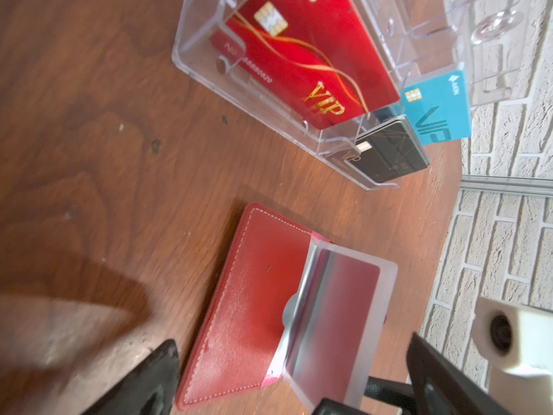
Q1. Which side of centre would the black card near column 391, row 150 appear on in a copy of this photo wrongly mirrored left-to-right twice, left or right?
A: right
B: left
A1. A: right

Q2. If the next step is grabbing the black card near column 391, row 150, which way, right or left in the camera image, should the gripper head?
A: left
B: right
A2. B: right

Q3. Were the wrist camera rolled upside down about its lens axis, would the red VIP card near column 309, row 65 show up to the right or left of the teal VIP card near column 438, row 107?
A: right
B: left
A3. A: right

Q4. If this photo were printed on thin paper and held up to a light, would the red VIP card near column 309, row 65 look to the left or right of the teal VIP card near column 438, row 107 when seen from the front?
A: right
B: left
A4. B: left

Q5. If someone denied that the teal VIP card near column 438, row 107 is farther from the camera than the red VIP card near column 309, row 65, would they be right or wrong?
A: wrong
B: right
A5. A: wrong

